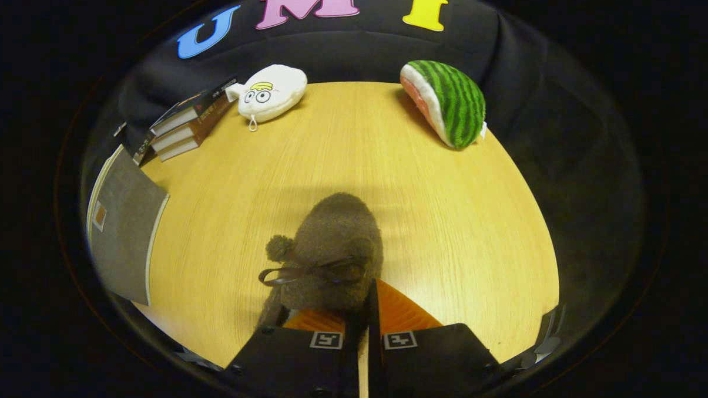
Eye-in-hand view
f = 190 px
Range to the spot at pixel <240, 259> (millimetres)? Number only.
194

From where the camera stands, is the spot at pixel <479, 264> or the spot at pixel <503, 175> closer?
spot at pixel <479, 264>

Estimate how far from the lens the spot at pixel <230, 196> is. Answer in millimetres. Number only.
249

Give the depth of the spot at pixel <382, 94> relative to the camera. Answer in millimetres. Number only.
439

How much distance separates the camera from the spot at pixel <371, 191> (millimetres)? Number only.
250

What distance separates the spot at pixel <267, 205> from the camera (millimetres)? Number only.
240

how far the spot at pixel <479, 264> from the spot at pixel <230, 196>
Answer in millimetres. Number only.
358

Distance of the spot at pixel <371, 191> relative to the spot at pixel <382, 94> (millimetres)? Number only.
364

